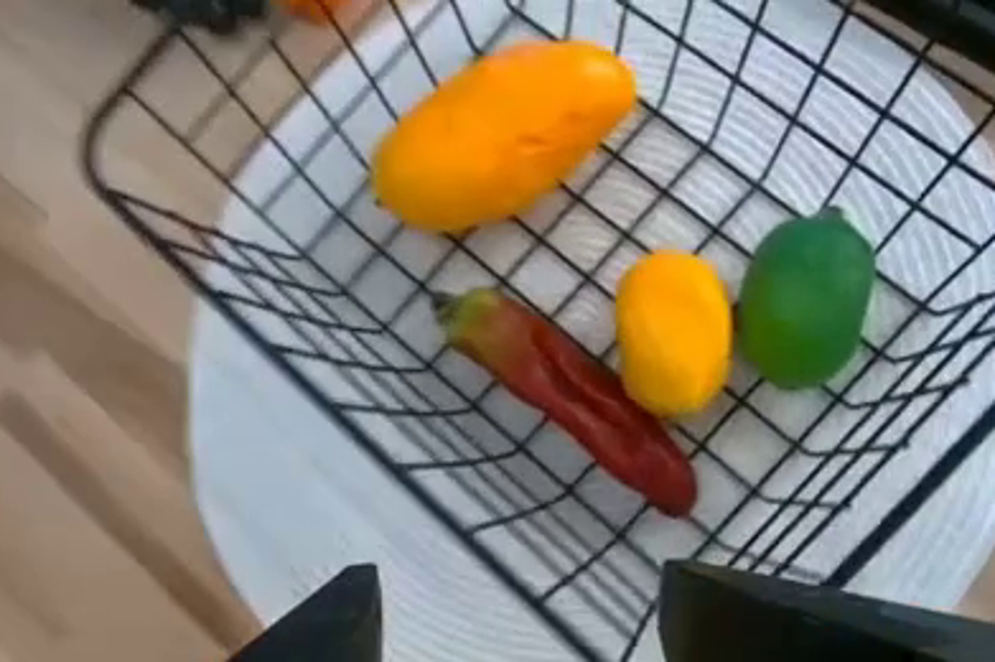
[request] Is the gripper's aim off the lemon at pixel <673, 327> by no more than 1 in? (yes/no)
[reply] No
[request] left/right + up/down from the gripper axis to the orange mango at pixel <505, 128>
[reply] Right 12 mm, up 63 mm
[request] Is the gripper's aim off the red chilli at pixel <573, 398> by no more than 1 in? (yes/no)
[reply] No
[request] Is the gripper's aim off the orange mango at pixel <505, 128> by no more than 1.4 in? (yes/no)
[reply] No
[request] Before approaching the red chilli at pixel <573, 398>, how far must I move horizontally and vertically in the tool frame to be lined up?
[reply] Right 39 mm, down 40 mm
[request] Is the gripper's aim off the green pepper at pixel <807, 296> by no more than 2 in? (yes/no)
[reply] No
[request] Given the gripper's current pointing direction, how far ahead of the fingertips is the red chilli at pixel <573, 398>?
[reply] 226 mm
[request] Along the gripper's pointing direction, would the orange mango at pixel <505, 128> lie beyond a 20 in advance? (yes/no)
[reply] No
